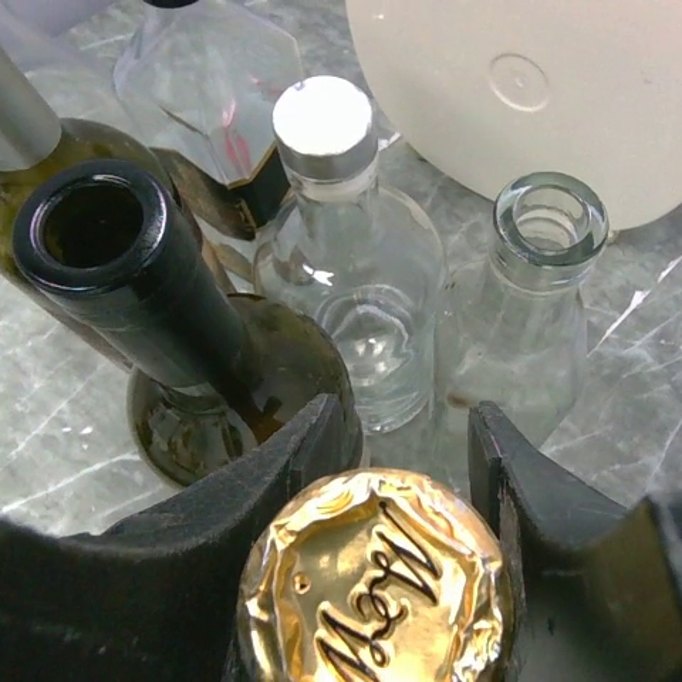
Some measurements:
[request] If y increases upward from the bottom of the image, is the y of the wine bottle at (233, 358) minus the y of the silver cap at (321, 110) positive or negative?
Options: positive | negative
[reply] negative
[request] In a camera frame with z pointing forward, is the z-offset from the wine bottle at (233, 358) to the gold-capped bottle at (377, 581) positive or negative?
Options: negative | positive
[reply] negative
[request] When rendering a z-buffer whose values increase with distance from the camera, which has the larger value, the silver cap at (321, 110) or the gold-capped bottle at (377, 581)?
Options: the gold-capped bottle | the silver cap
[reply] the silver cap
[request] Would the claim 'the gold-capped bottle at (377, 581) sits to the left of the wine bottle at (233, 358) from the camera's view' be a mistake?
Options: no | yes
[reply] yes
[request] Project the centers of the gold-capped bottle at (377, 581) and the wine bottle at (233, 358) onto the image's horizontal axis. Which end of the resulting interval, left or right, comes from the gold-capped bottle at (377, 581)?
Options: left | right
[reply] right
